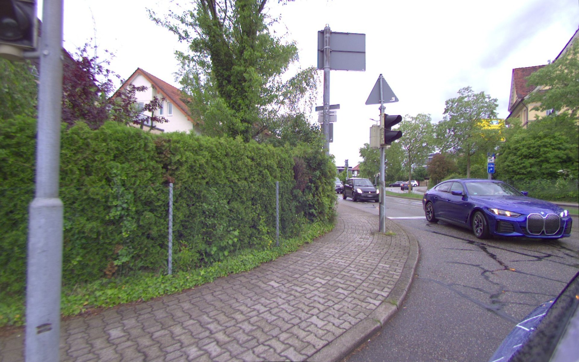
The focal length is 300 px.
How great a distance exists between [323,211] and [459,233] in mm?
3735

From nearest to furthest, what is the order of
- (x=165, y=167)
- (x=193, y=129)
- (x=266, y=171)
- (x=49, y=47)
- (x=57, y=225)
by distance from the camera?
1. (x=49, y=47)
2. (x=57, y=225)
3. (x=165, y=167)
4. (x=193, y=129)
5. (x=266, y=171)

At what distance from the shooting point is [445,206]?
9256 millimetres

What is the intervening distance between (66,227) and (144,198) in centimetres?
85

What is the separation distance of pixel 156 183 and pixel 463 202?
7880 mm

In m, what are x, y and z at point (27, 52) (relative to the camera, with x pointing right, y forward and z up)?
(-1.58, 1.83, 0.73)

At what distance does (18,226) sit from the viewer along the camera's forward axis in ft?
10.5

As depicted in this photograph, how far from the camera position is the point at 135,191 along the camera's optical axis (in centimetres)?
380

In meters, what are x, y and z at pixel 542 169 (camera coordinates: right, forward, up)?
(22.16, 25.78, 0.71)

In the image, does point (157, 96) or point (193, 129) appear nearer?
point (193, 129)

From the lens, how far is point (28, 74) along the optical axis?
4502 mm

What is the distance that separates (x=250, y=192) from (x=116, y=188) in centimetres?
232

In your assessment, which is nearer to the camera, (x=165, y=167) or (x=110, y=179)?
(x=110, y=179)

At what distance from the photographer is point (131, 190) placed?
3.74m

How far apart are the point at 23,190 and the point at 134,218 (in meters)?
1.11

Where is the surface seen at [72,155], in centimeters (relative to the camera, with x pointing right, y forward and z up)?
(-246, 345, 24)

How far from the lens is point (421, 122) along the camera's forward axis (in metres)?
24.5

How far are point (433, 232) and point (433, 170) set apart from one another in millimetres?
44455

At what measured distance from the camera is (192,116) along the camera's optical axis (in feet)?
26.5

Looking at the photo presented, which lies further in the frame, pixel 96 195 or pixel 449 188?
pixel 449 188

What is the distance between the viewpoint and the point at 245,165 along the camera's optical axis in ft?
17.7

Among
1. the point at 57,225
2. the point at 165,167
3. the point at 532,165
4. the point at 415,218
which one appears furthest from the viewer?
the point at 532,165

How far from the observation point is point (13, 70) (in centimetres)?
414
